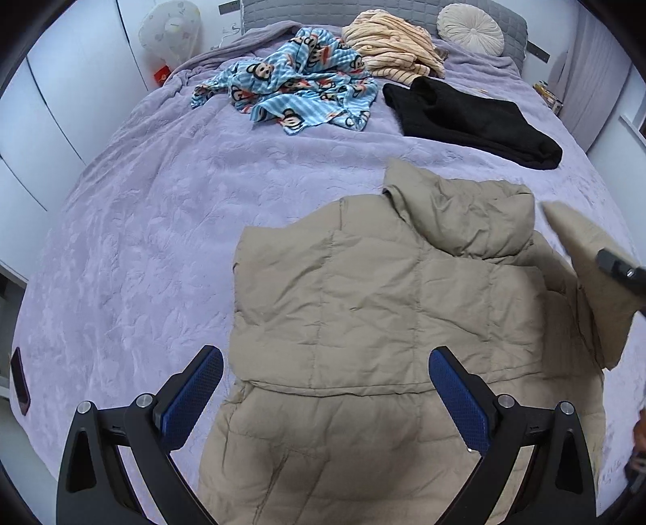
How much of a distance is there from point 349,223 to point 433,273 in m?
0.109

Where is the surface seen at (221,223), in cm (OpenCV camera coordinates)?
(-14.8, -7.3, 33.0)

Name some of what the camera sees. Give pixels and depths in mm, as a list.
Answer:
- lavender bed (133,242): 321 mm

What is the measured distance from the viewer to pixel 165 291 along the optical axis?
0.284 meters

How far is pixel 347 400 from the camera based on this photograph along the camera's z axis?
0.210m

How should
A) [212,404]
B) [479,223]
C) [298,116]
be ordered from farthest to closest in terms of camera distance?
[298,116] → [479,223] → [212,404]

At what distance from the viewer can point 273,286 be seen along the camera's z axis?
0.813ft

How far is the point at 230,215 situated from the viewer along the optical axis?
13.24 inches

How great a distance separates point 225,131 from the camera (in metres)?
0.427

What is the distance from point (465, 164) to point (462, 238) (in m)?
0.219

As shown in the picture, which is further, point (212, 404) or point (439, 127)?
point (439, 127)

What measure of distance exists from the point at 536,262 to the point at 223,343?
42.2cm

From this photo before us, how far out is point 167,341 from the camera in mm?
254

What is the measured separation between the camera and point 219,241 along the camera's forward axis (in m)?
0.318

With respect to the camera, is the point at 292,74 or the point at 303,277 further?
the point at 292,74

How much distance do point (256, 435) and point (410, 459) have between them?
14.9 cm

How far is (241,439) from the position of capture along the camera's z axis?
0.636 feet

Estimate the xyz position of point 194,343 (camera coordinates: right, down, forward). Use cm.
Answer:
(-15.1, 8.0, 25.6)
